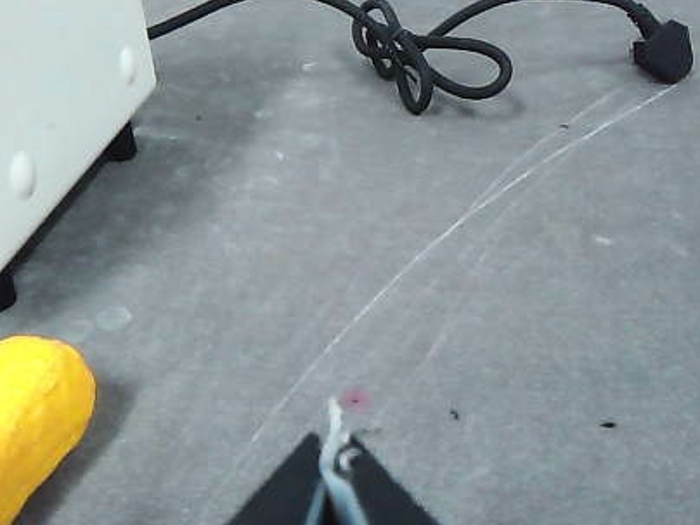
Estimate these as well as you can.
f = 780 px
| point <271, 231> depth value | 38.6 cm |
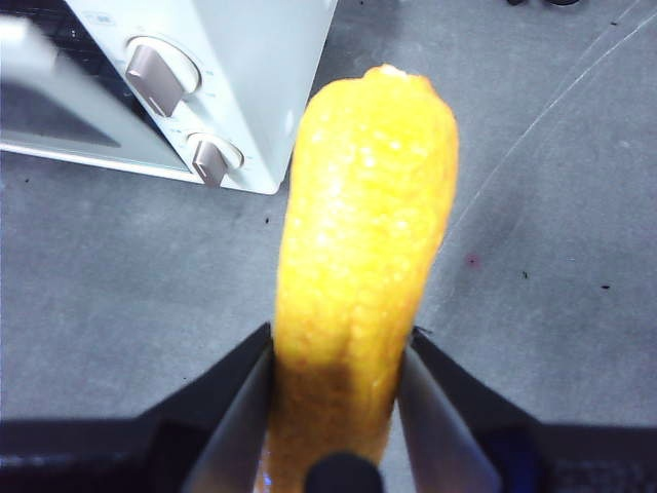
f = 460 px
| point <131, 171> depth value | 36.2 cm |
